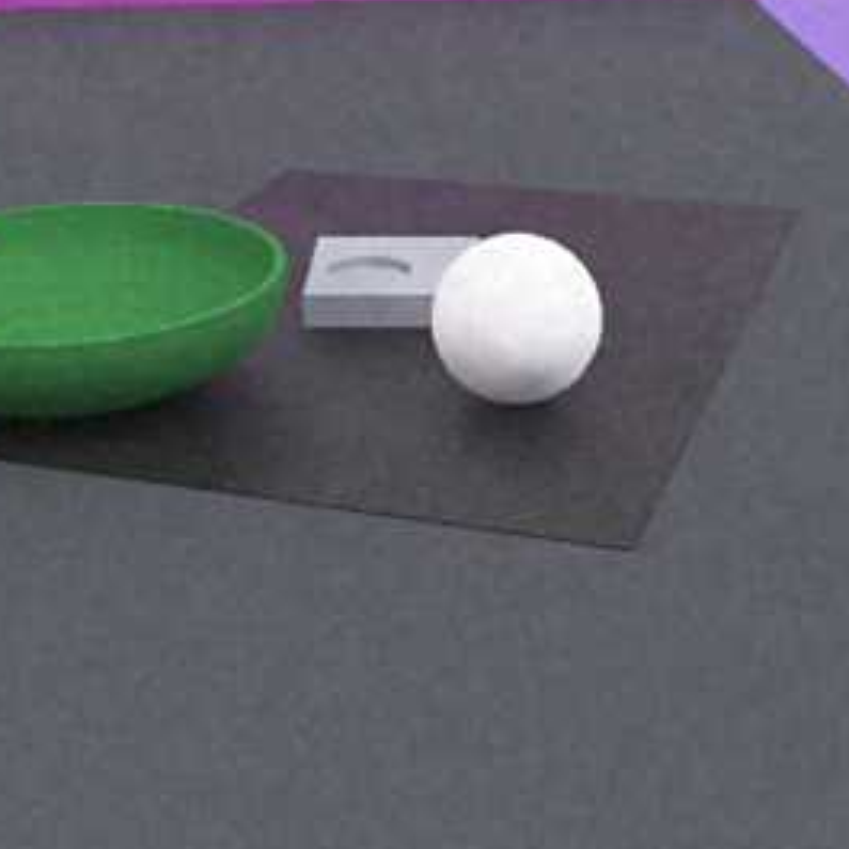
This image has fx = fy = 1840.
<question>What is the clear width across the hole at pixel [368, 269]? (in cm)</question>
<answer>4 cm</answer>
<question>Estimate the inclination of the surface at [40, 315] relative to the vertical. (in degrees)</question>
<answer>65 degrees</answer>
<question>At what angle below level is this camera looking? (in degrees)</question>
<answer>24 degrees</answer>
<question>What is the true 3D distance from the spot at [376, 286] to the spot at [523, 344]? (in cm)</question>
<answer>14 cm</answer>
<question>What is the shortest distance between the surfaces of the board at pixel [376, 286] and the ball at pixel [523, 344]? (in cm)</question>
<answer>5 cm</answer>
